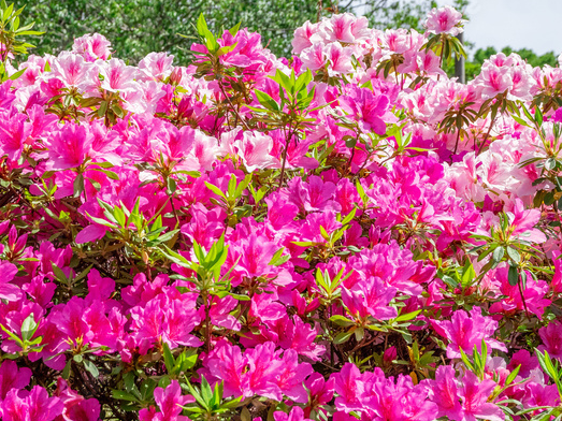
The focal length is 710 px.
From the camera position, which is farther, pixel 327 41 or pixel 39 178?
pixel 327 41

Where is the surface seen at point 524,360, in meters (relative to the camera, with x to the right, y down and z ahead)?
(0.60, 0.37, 1.87)

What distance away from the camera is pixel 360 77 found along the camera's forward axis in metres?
2.57

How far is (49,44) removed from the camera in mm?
10325

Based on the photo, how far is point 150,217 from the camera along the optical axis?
1.70m

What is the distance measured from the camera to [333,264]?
65.8 inches

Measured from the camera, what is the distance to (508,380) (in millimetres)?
1627

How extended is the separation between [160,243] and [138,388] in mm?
326

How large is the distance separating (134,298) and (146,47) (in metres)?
9.38

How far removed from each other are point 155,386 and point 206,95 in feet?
3.39

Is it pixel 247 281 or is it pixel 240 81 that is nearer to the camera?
pixel 247 281

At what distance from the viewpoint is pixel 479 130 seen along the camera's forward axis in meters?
2.47

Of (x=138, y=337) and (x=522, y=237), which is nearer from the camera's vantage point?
(x=138, y=337)

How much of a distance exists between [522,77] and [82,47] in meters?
1.39

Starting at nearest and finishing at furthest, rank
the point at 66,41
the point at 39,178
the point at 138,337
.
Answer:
the point at 138,337, the point at 39,178, the point at 66,41

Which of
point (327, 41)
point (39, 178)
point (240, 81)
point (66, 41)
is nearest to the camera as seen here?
point (39, 178)

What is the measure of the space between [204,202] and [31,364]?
1.92 ft

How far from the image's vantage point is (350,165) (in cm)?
210

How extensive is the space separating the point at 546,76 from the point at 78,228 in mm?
1848

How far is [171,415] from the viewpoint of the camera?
4.62 feet

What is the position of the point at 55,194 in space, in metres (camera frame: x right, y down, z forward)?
(-0.53, -0.04, 1.59)

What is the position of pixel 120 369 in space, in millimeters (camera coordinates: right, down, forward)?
(-356, 356, 1541)

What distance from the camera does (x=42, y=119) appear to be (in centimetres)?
168
